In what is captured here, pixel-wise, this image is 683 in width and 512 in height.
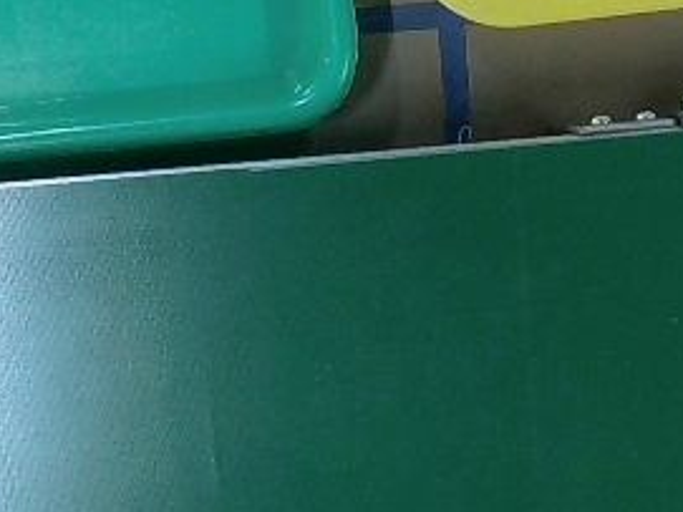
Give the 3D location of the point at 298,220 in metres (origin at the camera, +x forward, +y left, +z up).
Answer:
(0.386, 0.014, 0.011)

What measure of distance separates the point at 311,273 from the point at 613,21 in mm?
154

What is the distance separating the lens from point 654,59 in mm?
439

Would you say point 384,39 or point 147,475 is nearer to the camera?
point 147,475

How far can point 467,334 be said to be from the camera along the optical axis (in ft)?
1.270

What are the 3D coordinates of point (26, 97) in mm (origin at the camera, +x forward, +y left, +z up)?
(456, 117, 59)

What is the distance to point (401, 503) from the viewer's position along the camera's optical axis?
1.303ft

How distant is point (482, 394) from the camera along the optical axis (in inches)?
15.35

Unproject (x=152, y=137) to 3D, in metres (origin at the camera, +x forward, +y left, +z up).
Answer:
(0.432, 0.067, 0.042)

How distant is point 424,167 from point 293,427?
9.8 cm

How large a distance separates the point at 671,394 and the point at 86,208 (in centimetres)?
20.3

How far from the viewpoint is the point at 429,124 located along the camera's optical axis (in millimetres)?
448

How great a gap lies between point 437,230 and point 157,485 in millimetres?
129

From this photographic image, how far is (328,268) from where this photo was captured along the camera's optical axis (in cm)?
38.8

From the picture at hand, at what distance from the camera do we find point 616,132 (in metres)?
0.375

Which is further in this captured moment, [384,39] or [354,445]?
[384,39]

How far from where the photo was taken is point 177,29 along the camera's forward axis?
44.8 cm

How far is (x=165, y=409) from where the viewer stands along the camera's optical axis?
399mm

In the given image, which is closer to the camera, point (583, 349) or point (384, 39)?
point (583, 349)

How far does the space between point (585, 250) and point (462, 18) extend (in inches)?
4.39
